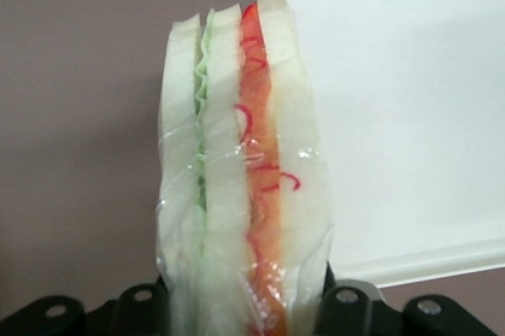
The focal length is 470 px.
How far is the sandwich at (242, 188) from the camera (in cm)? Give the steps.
Real size ≈ 4.9 cm
Opposite edges: (160, 188), (328, 188)
Size in pixels = 328 - 160 = 168 px
Depth = focal length × real size / size in pixels = 470 × 4.9 / 168 = 13.7 cm
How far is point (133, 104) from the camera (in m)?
0.36
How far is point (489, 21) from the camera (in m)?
0.35
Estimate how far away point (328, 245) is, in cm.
12.7
